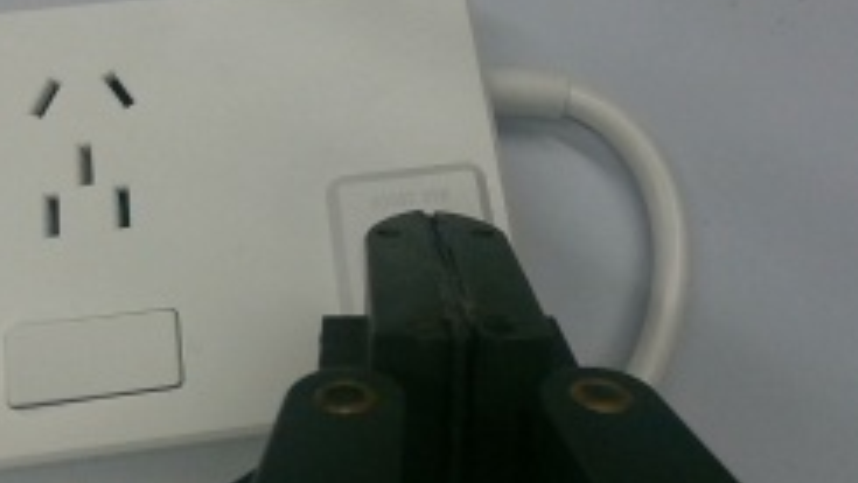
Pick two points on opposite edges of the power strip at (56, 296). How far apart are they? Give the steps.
Real span ≈ 8.4 cm
Endpoints: (28, 12), (72, 454)
Span in the image = sqrt((72 - 28)^2 + (454 - 12)^2) = 444 px
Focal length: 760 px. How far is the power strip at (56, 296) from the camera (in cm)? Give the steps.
Depth = focal length * real span / span in the image = 760 * 8.4 / 444 = 14.4 cm
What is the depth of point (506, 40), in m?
0.177
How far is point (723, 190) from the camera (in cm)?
16.9
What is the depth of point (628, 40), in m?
0.178
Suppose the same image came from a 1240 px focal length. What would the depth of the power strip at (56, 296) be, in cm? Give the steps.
Depth = focal length * real span / span in the image = 1240 * 8.4 / 444 = 23.5 cm
